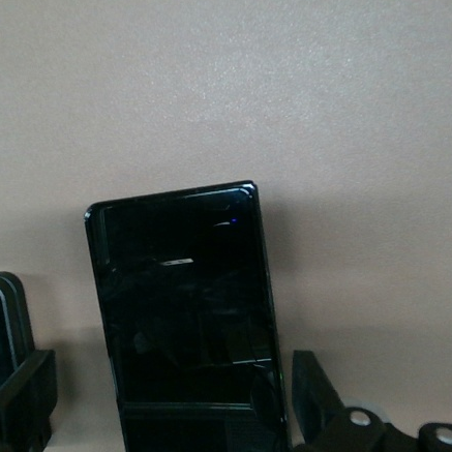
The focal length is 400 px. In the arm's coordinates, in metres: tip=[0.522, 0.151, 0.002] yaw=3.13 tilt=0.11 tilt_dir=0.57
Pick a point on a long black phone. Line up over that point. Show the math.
Long black phone: at (181, 307)
Where the gripper would land: (174, 359)
Gap right in the picture ≈ 0.005 m
Gap up in the picture ≈ 0.025 m
Picture right, in the arm's axes = (cos(yaw), sin(yaw)) = (cos(3.13), sin(3.13)) = (-1.000, 0.012)
Picture up, in the arm's axes = (-sin(yaw), cos(yaw)) = (-0.012, -1.000)
Move = gap right · picture right + gap up · picture up = 0.005 · (-1.000, 0.012) + 0.025 · (-0.012, -1.000) = (-0.005, -0.025) m
New position = tip + move = (0.522, 0.151) + (-0.005, -0.025) = (0.517, 0.126) m
Length of the move = √((-0.005)² + (-0.025)²) = 0.025 m
Already lined up (within 0.02 m)? 0.025 ≥ 0.02, so no
